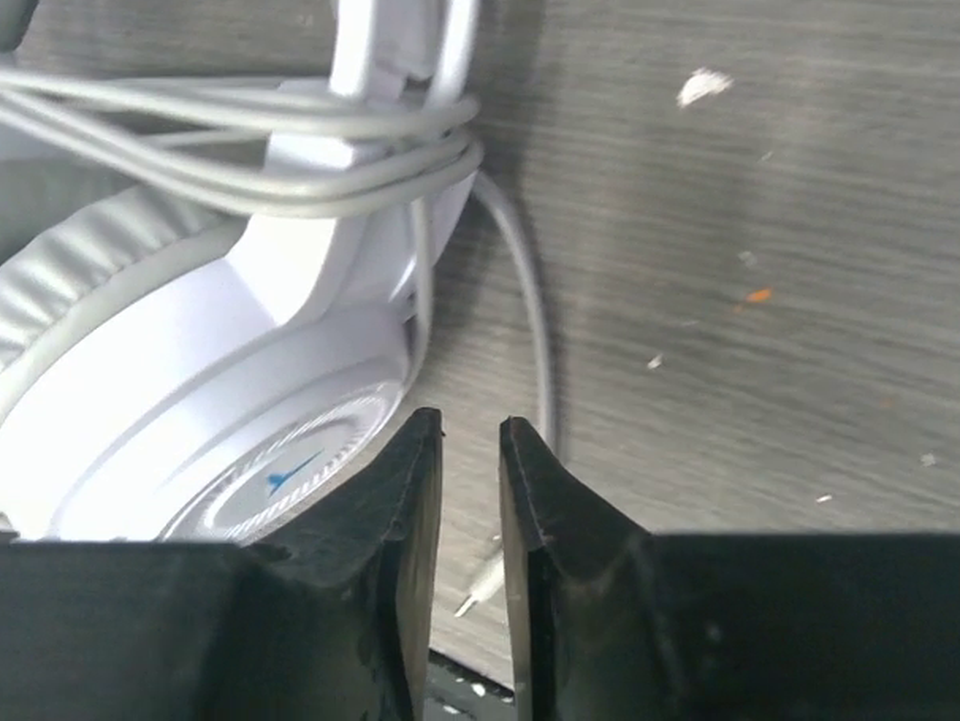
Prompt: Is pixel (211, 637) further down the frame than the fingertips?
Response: Yes.

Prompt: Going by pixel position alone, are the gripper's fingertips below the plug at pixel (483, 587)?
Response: No.

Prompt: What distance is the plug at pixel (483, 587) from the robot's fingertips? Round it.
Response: 9 cm.

